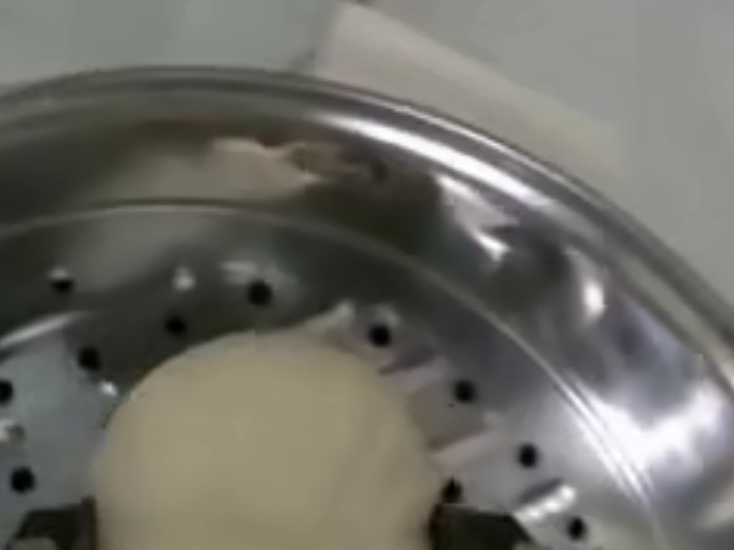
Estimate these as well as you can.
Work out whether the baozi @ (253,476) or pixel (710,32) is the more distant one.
Pixel (710,32).
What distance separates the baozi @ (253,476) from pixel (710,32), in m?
Approx. 0.392 meters.
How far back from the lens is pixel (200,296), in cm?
Approx. 27.2 centimeters.
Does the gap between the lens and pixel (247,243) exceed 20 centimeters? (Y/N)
Y.
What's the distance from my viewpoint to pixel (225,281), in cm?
Approx. 27.4 centimeters.
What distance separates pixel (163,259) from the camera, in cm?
Approx. 27.0 centimeters.
